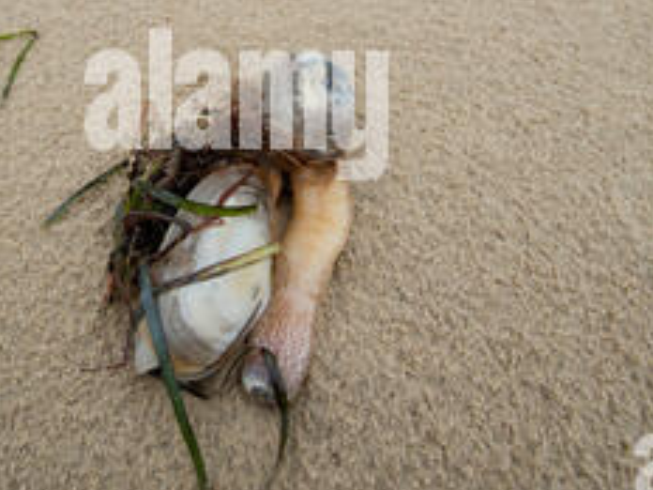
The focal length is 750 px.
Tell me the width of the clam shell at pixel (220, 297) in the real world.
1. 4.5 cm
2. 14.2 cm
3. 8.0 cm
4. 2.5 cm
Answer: 1
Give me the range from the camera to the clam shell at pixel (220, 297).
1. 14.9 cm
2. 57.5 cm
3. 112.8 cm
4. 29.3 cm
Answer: 4
